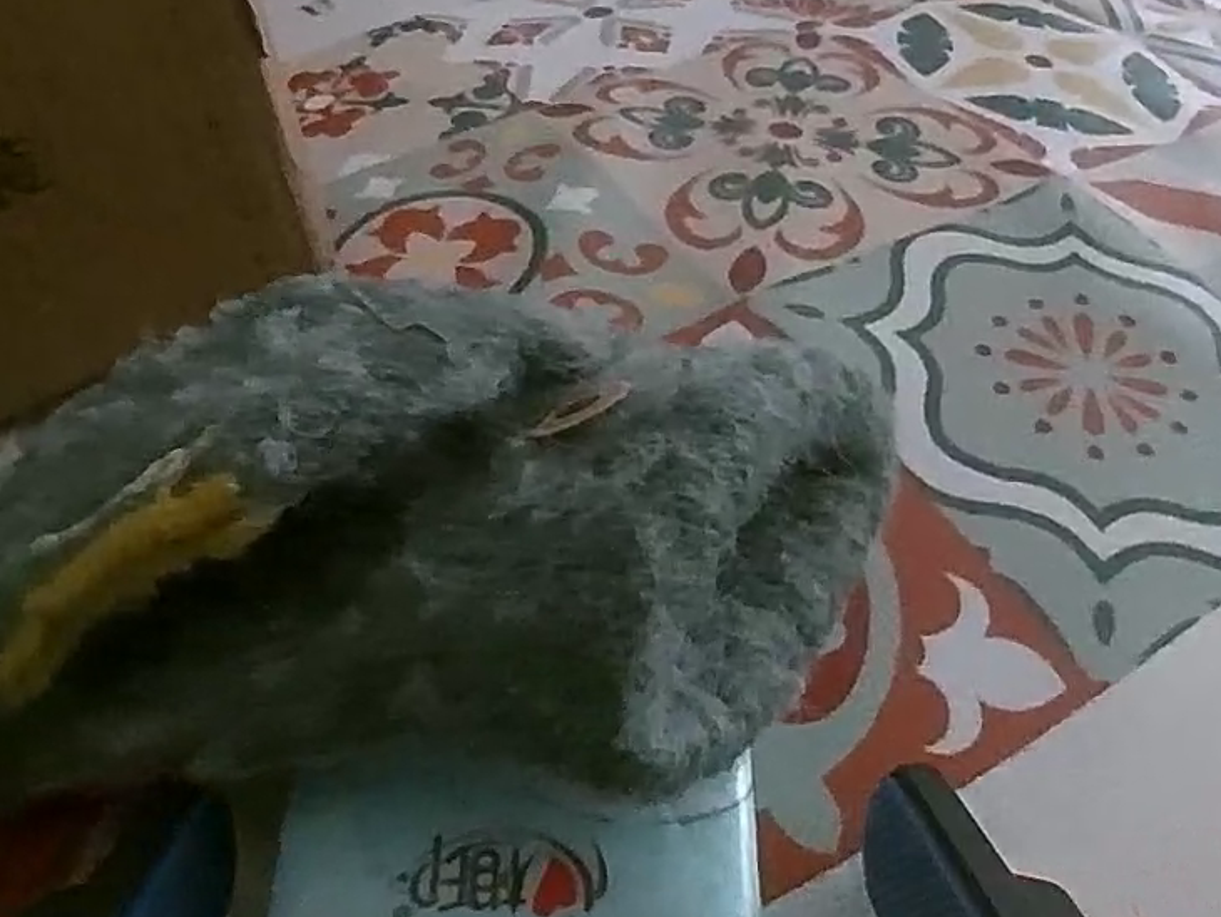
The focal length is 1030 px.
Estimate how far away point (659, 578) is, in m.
0.09
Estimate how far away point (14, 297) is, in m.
0.18
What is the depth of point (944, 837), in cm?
9.5
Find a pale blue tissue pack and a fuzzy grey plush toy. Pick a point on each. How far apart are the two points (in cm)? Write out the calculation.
Pale blue tissue pack: pixel (430, 877), depth ≈ 10.2 cm
Fuzzy grey plush toy: pixel (532, 537), depth ≈ 9.0 cm
Offset across the image ≈ 3.8 cm
Depth offset = 10.2 - 9.0 = 1.2 cm
Distance = √(offset across the image² + depth offset²) = √(3.8² + 1.2²) = 4.0 cm
